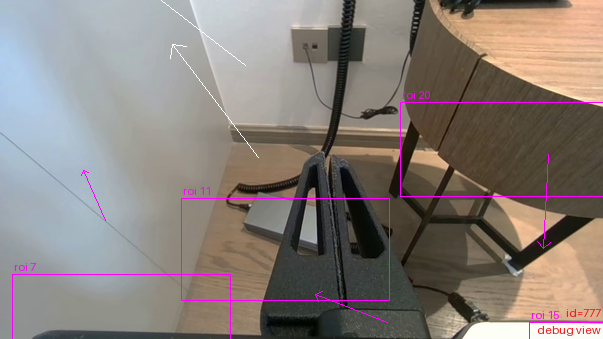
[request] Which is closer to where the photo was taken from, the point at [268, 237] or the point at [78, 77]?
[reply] point at [78, 77]
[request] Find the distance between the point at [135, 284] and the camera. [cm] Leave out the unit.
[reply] 52.8
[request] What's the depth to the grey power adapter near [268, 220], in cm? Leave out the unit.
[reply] 77.0
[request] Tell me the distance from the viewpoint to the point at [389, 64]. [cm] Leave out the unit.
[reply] 74.0
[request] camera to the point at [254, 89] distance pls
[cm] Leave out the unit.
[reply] 84.7
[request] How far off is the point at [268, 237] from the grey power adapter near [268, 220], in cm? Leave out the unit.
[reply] 5.3
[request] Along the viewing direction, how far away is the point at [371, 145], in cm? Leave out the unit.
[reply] 96.0
